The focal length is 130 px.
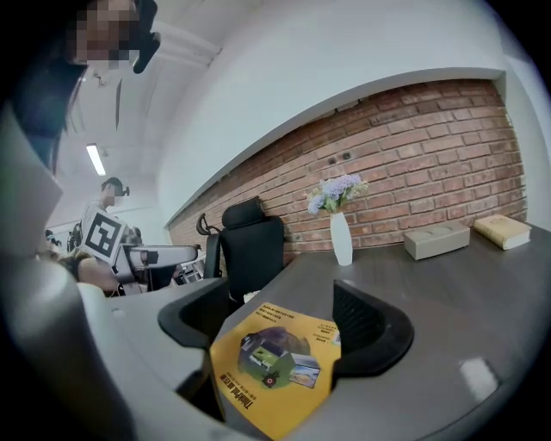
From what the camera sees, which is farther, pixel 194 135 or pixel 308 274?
pixel 194 135

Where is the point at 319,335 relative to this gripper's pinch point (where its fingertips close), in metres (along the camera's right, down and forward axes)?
(0.094, 0.198, 0.105)

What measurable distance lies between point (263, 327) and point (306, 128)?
2.761 feet

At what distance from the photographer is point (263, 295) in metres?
0.424

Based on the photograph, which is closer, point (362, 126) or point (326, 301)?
point (326, 301)

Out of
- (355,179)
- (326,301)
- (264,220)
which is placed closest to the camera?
(326,301)

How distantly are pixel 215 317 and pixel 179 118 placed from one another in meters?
2.337

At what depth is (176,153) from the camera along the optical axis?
1.438 metres

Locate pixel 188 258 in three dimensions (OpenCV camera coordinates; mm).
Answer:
(-144, 67, 180)

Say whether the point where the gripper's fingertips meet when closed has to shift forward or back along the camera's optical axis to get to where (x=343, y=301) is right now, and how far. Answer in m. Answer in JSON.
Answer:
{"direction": "back", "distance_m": 0.042}

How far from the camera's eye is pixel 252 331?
0.863 feet

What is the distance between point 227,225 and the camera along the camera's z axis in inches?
35.04

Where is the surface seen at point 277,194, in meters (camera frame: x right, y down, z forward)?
(-0.006, -0.140, 0.782)

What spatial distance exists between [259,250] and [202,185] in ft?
2.646

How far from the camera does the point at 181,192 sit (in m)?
1.456

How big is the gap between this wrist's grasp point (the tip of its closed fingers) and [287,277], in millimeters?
450

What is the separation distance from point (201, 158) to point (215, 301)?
1.291 metres

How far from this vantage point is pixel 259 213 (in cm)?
75.8

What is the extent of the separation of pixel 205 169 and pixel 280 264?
3.201 feet

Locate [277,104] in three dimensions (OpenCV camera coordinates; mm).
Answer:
(-5, -549, 516)

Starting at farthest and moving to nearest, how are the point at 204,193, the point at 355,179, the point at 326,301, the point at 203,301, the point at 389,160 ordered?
the point at 204,193
the point at 389,160
the point at 355,179
the point at 326,301
the point at 203,301

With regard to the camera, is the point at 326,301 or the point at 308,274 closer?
the point at 326,301

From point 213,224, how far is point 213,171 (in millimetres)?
629

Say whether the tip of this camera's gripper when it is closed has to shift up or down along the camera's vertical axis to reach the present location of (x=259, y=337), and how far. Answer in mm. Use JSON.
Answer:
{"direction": "down", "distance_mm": 232}

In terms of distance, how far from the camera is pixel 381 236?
1.636 ft

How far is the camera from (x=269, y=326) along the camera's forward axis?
27.0 cm

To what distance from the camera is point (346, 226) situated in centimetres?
45.0
